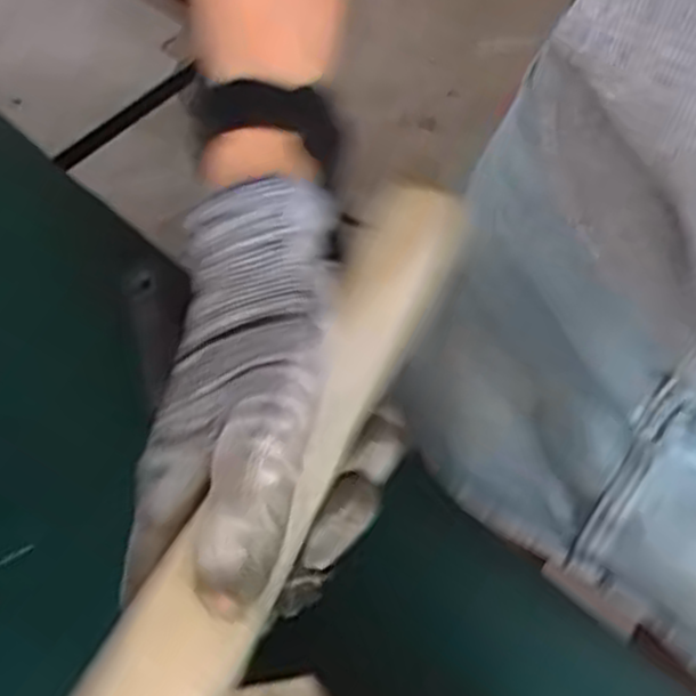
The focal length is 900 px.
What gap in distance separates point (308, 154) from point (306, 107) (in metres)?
0.022

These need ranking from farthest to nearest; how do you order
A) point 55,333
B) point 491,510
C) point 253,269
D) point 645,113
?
point 491,510 → point 55,333 → point 645,113 → point 253,269

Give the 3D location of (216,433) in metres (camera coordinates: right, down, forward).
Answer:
(-0.040, 0.025, 0.272)

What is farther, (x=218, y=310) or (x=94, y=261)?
(x=94, y=261)

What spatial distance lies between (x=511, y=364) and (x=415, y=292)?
174mm

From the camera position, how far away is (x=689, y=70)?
0.302 meters

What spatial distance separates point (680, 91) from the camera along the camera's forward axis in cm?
30.8

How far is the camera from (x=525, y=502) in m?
0.583

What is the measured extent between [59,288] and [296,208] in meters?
0.303

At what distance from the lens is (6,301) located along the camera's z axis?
1.770ft

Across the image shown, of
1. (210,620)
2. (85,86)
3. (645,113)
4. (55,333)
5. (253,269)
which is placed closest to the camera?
(210,620)

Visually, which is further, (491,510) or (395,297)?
(491,510)

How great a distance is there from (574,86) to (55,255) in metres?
0.330

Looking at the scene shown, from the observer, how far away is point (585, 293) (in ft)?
1.377

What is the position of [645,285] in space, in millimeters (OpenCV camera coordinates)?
(120, -27, 388)

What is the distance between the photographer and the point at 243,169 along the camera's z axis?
316mm

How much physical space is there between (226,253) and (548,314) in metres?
0.203

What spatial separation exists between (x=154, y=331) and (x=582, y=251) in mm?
237

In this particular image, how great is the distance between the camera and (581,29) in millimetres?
330

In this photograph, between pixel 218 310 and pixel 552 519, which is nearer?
pixel 218 310

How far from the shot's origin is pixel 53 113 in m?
1.639

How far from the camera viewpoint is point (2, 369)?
20.98 inches

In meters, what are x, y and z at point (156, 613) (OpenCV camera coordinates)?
(-0.052, 0.071, 0.251)
